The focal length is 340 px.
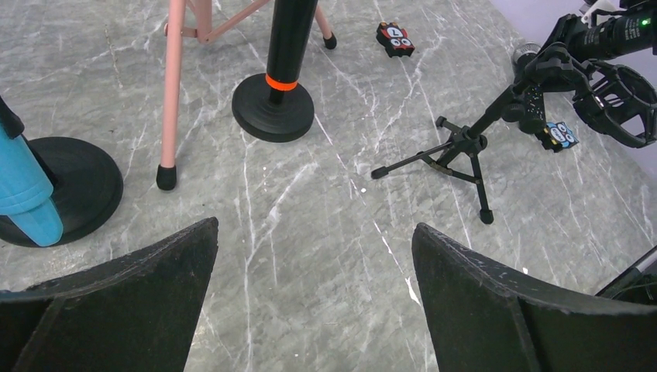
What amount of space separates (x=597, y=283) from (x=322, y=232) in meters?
0.41

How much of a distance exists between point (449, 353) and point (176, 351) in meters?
0.09

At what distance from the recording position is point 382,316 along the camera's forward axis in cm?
36.1

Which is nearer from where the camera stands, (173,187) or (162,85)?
(173,187)

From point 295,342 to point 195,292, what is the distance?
0.23 meters

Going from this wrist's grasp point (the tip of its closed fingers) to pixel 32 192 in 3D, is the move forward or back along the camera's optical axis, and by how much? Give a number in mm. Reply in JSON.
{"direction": "forward", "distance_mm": 45}

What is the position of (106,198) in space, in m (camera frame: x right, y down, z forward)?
(-0.217, 0.010, 0.325)

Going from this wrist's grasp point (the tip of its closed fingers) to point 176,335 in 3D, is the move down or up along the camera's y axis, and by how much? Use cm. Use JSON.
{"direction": "down", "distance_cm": 3.1}

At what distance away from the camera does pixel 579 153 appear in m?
0.61

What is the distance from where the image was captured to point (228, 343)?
0.31 metres

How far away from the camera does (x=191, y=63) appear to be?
0.45 m

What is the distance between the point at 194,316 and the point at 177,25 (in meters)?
0.27

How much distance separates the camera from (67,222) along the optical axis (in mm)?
305

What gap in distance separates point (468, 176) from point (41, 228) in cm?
44.4

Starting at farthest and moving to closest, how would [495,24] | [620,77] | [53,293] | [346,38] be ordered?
[495,24], [346,38], [620,77], [53,293]

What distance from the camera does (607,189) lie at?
58.1 cm

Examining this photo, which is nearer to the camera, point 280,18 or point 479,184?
point 280,18

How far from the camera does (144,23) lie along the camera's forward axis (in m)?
0.46

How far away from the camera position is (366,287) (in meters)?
0.37

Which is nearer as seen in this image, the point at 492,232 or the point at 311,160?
the point at 311,160

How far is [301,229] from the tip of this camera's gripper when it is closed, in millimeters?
237

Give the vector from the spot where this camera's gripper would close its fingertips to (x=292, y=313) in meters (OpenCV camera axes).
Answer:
(-0.029, 0.109, 0.188)

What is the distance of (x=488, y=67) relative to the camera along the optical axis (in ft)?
2.17

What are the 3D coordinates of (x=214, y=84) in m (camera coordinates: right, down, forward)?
(-0.151, -0.139, 0.448)

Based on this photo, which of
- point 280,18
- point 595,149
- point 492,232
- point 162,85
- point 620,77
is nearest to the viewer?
point 280,18

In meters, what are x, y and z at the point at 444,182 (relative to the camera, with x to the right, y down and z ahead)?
(0.168, -0.008, 0.480)

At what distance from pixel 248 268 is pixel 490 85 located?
22.09 inches
